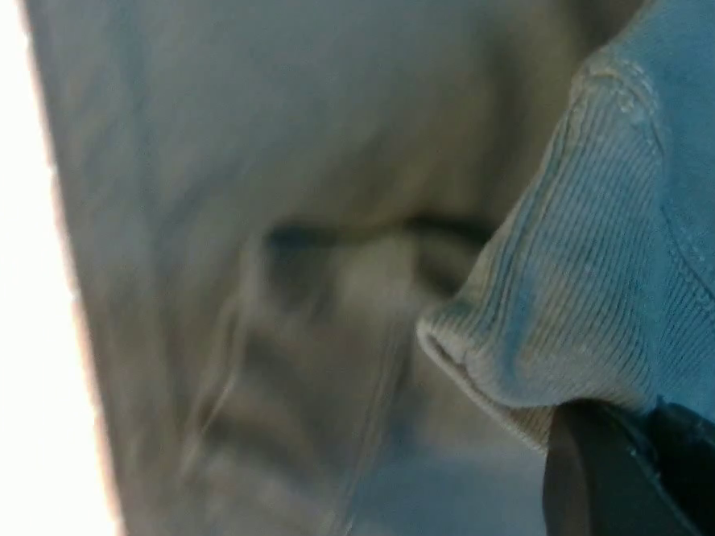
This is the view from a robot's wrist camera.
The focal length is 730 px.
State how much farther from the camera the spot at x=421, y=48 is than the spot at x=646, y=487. About 13.0cm
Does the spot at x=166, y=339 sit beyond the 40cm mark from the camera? No
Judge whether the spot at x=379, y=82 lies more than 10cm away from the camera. Yes
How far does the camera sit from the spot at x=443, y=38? About 22.3cm
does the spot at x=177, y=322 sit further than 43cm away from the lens No
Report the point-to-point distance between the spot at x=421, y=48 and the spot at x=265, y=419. About 12.3cm
